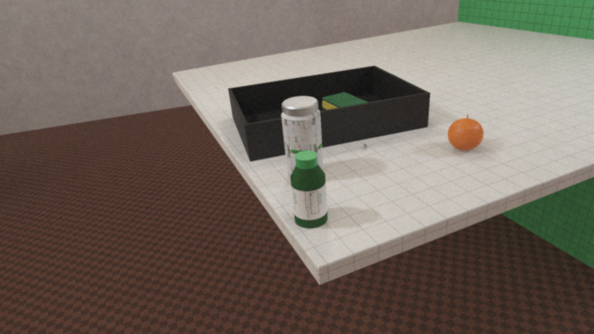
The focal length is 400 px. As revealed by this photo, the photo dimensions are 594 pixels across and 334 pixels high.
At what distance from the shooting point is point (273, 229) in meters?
2.014

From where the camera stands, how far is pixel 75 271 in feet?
6.085

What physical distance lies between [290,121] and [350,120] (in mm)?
199

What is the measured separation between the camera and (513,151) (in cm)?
72.3

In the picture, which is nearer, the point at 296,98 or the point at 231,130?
the point at 296,98

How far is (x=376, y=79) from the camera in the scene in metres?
1.030

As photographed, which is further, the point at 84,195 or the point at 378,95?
the point at 84,195

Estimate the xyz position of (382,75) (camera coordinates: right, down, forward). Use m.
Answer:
(0.210, -0.225, 0.988)

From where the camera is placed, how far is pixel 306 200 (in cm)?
54.8

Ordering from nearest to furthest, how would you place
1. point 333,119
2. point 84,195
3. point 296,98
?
point 296,98, point 333,119, point 84,195

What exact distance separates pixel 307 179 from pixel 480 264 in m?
1.422

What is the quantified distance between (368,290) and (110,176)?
1919 mm

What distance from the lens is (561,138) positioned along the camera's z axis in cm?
75.1

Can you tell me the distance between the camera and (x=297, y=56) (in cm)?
153.5

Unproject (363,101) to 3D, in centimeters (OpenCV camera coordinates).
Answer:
(15.4, -15.1, 93.2)

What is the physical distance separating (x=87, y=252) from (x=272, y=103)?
4.882 ft

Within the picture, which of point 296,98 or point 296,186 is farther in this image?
point 296,98

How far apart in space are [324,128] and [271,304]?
40.04 inches

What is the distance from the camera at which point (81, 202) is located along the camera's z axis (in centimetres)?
241.1

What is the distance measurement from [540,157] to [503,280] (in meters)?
1.084

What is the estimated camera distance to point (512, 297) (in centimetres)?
151.3

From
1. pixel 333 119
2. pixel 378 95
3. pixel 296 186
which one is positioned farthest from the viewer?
pixel 378 95

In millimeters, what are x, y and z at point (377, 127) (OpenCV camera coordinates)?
(163, -80, 815)
